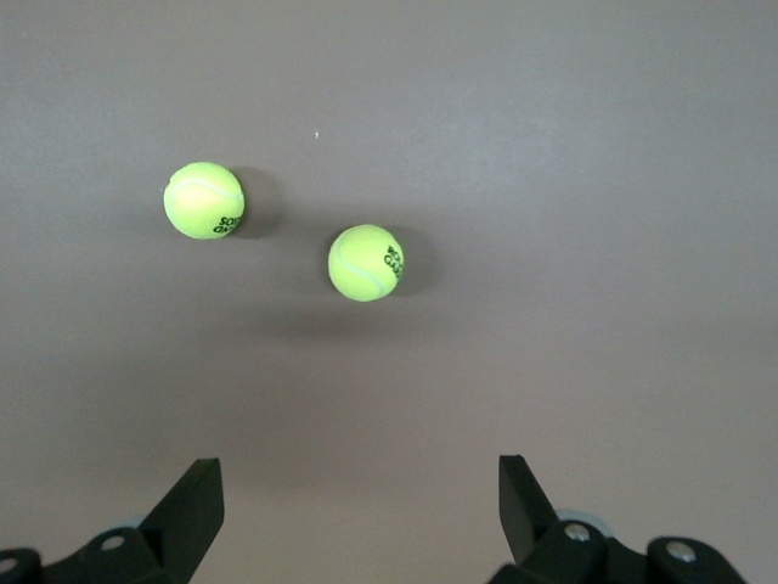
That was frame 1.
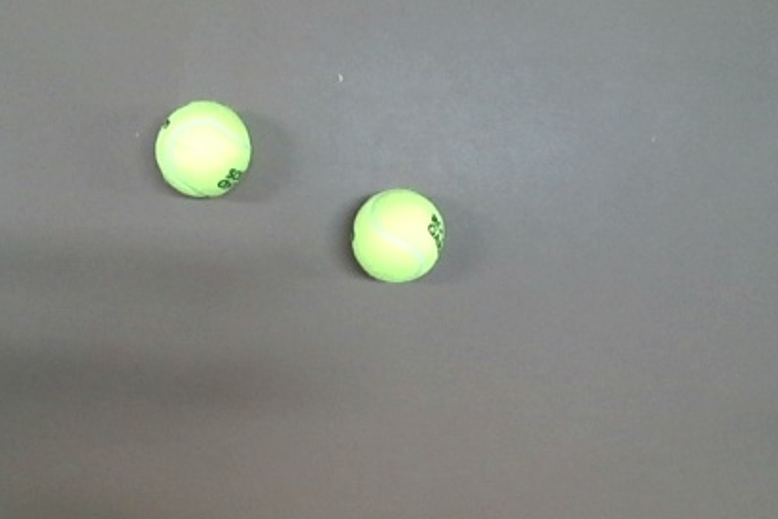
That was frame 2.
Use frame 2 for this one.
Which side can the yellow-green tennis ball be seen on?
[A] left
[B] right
A
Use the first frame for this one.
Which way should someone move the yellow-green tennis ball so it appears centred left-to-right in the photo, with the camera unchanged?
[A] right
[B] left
A
